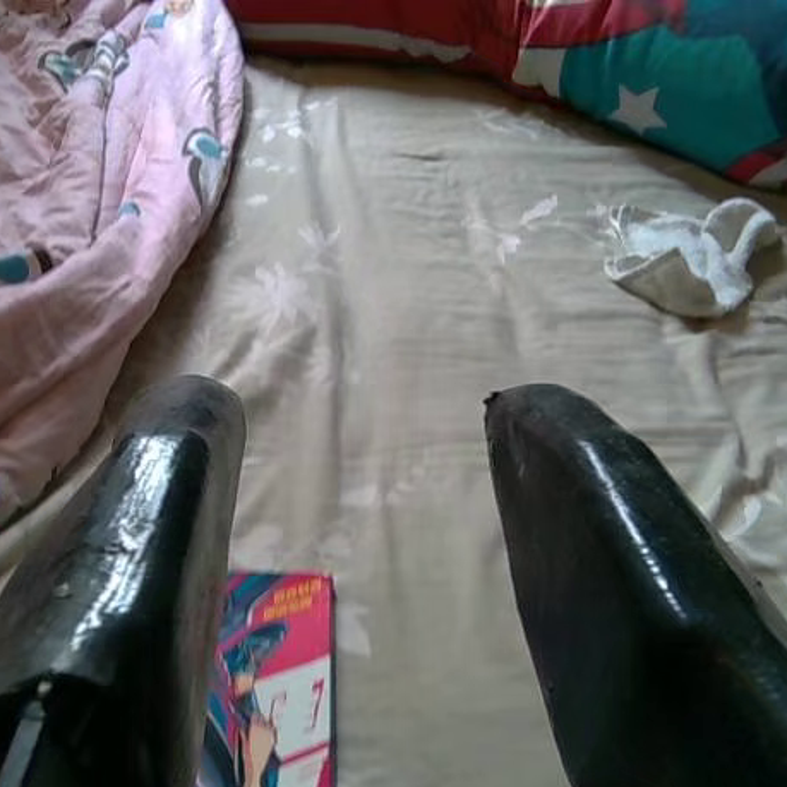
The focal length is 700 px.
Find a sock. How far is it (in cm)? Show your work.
Position in the image: (691, 258)
Edge pixels: (604, 267), (751, 256)
Span in the image = √((751 - 604)² + (267 - 256)²) = 147 px
Actual span ≈ 14.6 cm
Distance from the camera = focal length × actual span / span in the image = 700 × 14.6 / 147 = 69.5 cm
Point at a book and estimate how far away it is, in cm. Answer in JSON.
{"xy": [271, 702], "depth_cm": 36.6}
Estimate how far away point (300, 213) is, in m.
0.705
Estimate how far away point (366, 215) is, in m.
0.713
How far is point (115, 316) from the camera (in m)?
0.502
